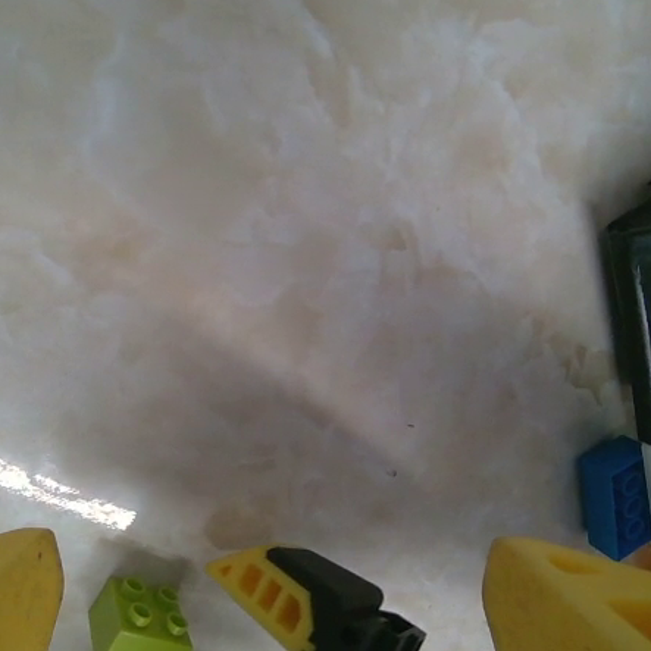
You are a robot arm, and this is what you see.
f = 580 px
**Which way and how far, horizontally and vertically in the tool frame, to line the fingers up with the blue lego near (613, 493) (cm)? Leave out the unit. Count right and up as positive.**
[18.5, -13.4]

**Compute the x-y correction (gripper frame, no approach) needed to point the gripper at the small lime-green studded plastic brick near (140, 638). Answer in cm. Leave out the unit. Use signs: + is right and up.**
[-4.9, -11.6]

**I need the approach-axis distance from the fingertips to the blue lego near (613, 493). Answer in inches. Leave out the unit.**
7.0

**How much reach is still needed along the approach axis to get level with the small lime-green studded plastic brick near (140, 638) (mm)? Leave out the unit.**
74

